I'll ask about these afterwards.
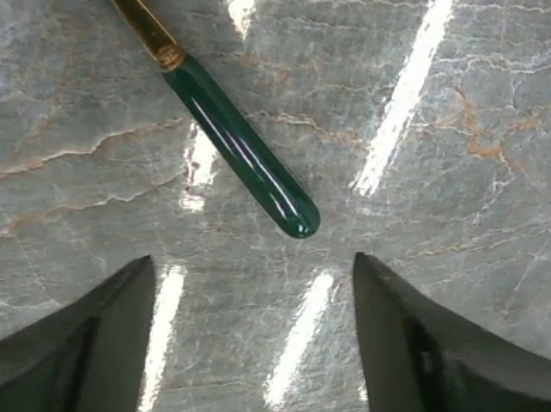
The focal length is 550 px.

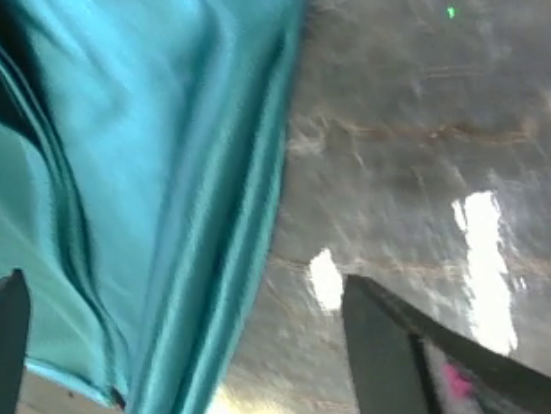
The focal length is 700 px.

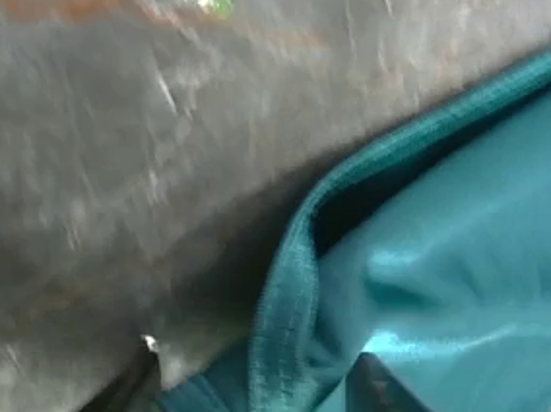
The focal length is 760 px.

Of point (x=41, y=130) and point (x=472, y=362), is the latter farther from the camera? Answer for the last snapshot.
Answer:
Yes.
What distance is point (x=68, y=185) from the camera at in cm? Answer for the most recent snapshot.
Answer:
10.6 cm.
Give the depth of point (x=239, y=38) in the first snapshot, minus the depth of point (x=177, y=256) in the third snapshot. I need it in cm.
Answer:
3.2 cm.
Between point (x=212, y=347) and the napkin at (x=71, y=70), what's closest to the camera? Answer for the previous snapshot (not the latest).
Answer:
The napkin at (x=71, y=70).
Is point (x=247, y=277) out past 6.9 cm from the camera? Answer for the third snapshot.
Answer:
Yes.
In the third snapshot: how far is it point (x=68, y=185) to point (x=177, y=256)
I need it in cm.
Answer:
3.0 cm.
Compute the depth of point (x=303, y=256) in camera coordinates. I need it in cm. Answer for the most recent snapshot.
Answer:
14.0 cm.
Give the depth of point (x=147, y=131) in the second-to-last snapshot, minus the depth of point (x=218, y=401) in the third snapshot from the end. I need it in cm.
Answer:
-9.5 cm.
